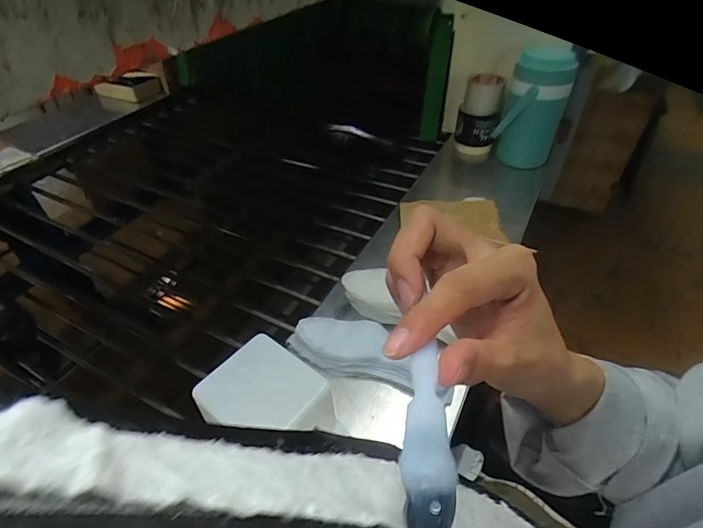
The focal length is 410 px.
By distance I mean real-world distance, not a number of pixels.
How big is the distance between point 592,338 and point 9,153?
1947mm

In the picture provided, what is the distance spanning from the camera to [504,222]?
84.9 centimetres

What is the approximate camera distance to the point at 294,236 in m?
1.19

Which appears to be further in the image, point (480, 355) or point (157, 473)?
point (480, 355)

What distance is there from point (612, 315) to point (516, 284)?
5.715 ft

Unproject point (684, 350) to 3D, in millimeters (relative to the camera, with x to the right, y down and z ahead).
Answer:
(1260, 327, 1560)

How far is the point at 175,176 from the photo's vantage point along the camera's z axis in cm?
116.1

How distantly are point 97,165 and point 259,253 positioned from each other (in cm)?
51.0

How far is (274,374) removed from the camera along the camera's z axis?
0.40 meters

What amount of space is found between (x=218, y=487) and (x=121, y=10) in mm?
325

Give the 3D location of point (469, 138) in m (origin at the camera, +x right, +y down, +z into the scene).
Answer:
(0.276, -0.294, 0.951)

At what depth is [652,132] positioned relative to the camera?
1848mm

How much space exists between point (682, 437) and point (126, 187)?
4.146 feet

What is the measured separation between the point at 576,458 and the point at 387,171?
81.1 cm

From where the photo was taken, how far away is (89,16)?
26.6 cm

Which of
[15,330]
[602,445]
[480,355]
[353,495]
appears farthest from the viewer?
[15,330]

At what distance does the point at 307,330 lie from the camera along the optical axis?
0.54 meters

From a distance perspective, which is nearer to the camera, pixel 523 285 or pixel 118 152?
pixel 523 285

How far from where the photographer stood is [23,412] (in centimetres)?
9.0

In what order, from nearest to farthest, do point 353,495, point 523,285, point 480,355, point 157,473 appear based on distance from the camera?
point 157,473
point 353,495
point 480,355
point 523,285

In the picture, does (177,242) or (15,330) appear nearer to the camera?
(15,330)

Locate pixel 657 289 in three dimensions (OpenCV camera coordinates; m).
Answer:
(1.269, 0.107, 1.702)

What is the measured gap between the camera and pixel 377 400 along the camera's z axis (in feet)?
1.65
